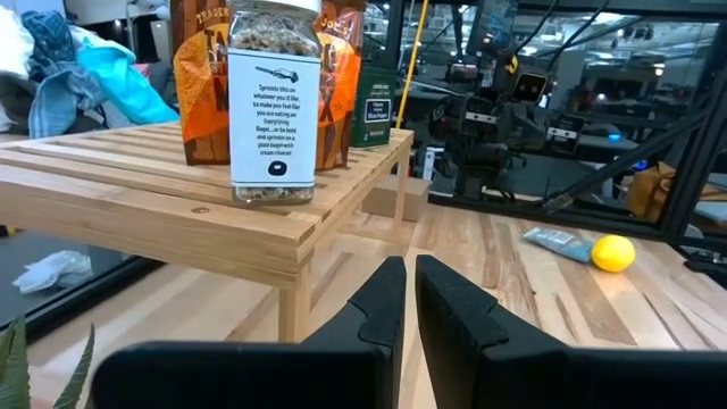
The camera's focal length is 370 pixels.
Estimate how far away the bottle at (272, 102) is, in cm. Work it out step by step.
Physical span ≈ 4.2 cm
Endpoints: (230, 102), (317, 102)
Span in the image = 317 − 230 = 87 px
Distance from the camera = focal length × physical span ÷ span in the image = 370 × 4.2 ÷ 87 = 17.9 cm
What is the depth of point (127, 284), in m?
0.42
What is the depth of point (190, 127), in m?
0.24
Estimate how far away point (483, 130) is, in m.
0.57
